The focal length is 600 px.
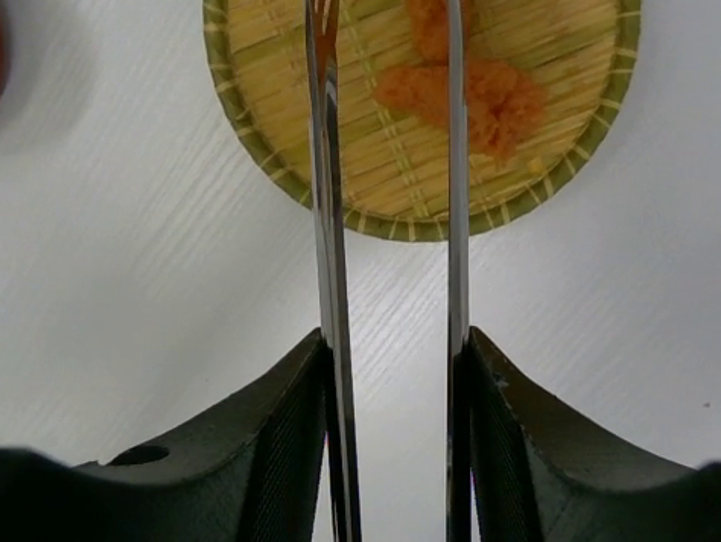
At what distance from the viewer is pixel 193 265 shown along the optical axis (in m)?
0.301

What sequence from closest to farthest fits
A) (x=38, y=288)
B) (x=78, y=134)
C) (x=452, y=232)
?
(x=452, y=232) < (x=78, y=134) < (x=38, y=288)

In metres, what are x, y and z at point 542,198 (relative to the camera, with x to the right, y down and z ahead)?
(0.080, -0.032, 0.256)

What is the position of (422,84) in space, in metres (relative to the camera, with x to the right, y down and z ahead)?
(0.025, -0.075, 0.238)

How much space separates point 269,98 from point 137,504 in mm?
234

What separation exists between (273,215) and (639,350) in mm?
196

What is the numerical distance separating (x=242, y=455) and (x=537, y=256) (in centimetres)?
23.6

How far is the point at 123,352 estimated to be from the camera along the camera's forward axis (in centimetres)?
32.0

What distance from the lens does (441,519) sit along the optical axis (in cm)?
33.5

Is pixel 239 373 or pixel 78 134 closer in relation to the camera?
pixel 78 134

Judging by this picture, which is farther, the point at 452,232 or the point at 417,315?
the point at 417,315

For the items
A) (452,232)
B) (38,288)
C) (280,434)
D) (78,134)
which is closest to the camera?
(280,434)

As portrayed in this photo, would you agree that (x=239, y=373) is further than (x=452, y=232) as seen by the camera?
Yes

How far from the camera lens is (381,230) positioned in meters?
0.267

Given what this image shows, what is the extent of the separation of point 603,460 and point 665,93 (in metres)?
0.238

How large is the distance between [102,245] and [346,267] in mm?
120

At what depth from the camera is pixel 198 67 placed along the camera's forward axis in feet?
0.895

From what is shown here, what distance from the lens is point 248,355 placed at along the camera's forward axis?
0.314 meters

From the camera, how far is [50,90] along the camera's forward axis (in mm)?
282

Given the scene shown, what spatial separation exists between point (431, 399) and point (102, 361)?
17.3cm

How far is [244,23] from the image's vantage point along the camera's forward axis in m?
0.249

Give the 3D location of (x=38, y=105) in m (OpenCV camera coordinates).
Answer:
(-0.148, -0.076, 0.284)

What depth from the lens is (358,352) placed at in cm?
30.8
